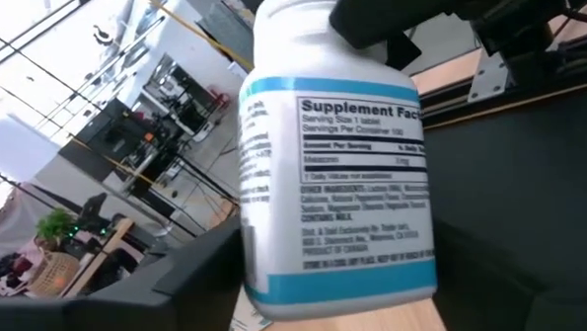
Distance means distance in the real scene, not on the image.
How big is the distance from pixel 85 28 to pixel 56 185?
2070 mm

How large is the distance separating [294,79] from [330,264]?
4.5cm

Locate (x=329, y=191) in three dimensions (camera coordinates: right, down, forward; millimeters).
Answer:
(9, 6, 77)

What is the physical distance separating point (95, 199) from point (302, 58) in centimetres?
294.6

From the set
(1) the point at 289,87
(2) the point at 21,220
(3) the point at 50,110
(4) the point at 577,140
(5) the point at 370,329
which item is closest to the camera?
(1) the point at 289,87

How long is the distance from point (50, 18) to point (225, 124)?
7.314 ft

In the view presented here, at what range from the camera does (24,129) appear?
3085mm

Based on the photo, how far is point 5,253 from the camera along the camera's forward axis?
2.381 m

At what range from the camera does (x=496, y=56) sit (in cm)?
50.2

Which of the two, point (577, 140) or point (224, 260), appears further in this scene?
point (577, 140)

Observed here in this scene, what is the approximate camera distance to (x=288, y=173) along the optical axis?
76 mm

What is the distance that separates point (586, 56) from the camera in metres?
0.380

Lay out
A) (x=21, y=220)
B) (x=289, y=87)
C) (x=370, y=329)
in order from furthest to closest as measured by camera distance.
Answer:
1. (x=21, y=220)
2. (x=370, y=329)
3. (x=289, y=87)

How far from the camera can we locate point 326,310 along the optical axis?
0.239 feet

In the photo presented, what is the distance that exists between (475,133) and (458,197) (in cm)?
11.0

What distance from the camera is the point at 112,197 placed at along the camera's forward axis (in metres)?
2.854

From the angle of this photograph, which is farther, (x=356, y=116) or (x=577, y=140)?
(x=577, y=140)

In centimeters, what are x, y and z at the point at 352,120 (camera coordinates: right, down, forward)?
(1.5, -1.1, 8.1)

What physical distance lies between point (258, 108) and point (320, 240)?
3.6 cm

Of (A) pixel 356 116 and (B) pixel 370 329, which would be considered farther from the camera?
(B) pixel 370 329

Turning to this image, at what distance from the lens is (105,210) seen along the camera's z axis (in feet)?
9.099

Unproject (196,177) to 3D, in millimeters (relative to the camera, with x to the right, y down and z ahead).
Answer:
(-1068, 133, 3555)

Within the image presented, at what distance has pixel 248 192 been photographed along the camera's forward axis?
81mm
